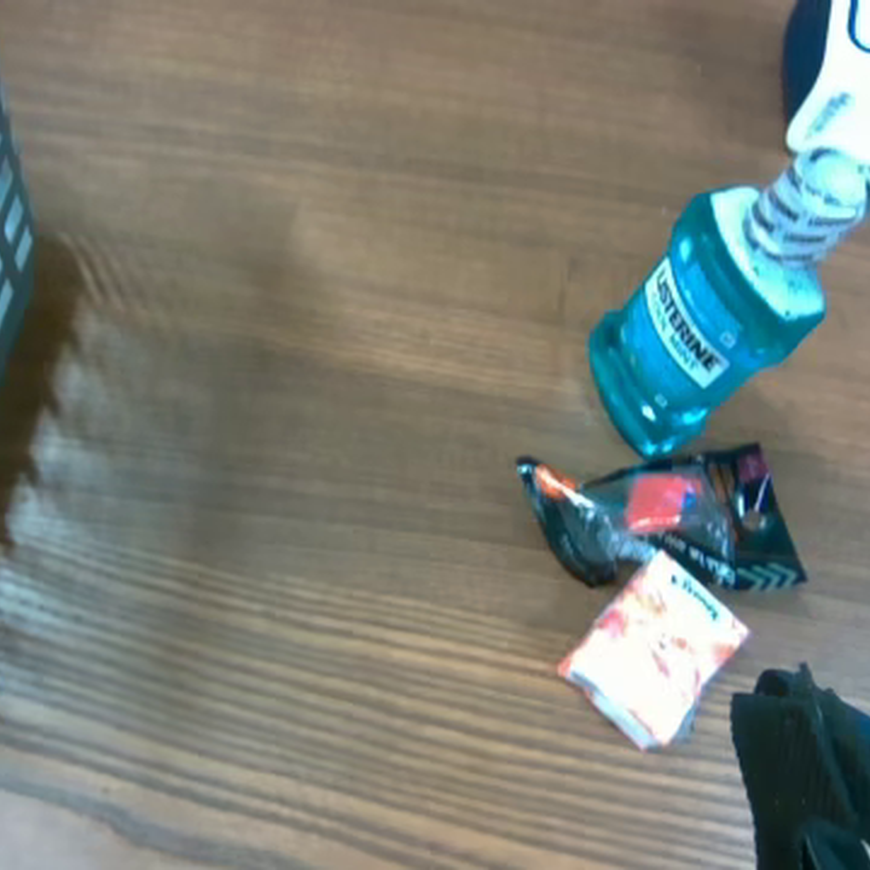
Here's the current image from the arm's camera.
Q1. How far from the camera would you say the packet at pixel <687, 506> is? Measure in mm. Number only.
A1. 381

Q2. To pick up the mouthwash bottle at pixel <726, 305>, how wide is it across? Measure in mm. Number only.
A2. 64

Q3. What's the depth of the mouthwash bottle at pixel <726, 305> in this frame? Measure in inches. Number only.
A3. 12

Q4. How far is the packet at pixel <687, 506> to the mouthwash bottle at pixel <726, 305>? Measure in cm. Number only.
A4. 11

